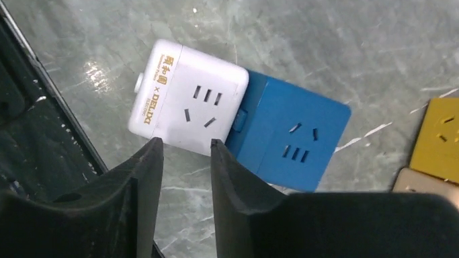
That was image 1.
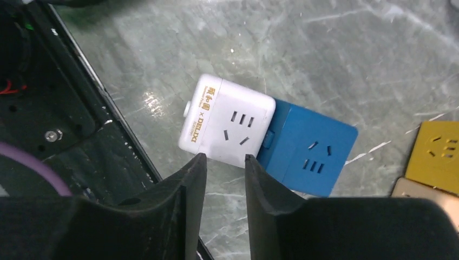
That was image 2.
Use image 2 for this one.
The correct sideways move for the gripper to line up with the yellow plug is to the right.
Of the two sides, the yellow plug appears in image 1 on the right.
